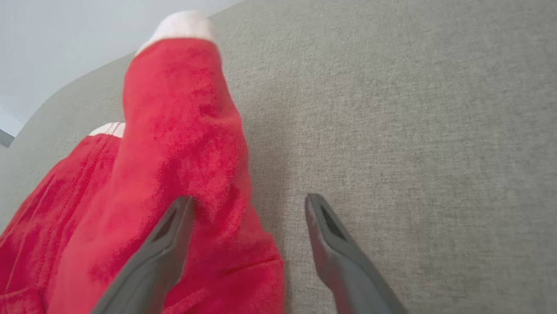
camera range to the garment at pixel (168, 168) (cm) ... 10.6
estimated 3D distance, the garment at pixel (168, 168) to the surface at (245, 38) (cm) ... 22.0
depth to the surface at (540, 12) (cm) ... 15.4
